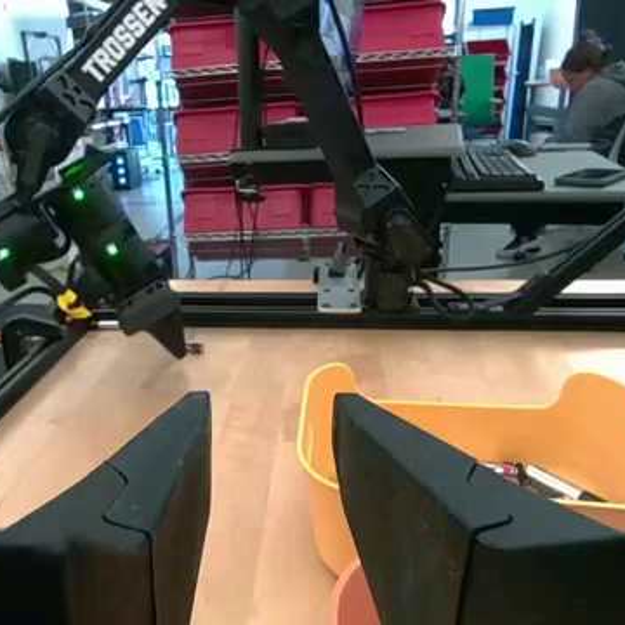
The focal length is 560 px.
The distance separating the orange tray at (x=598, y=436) from the fingertips is 342 mm.
